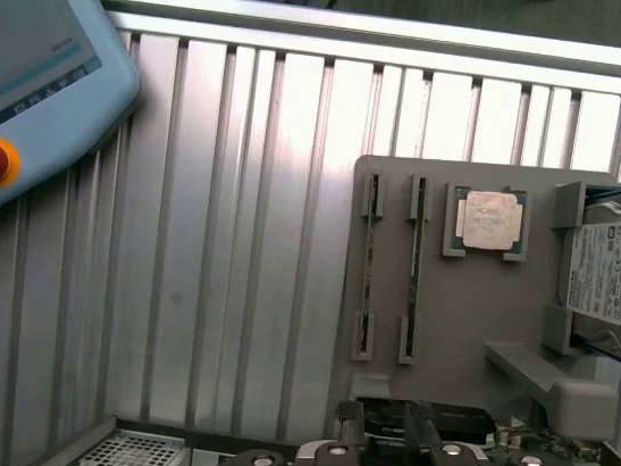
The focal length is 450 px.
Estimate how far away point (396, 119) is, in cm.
35.9
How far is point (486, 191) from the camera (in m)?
0.352
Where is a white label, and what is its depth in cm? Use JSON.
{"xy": [601, 244], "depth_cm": 29.0}
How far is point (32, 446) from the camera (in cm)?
37.9
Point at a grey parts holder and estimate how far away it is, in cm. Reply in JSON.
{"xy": [475, 296], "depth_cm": 35.8}
